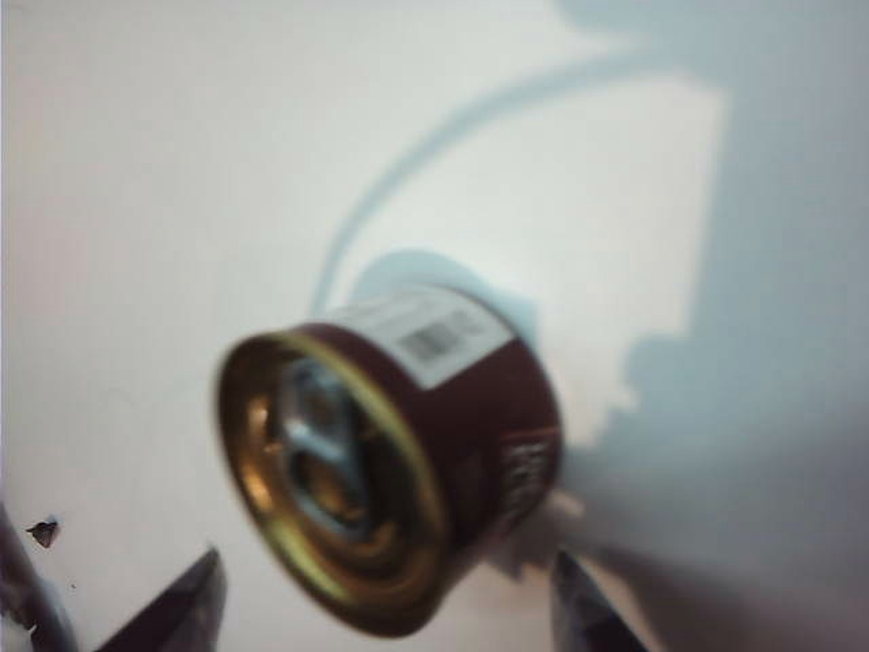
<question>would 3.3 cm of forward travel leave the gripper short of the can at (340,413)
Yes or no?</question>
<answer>no</answer>
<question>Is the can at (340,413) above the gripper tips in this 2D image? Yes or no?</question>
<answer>yes</answer>
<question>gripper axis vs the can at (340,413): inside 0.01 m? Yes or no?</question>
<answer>no</answer>
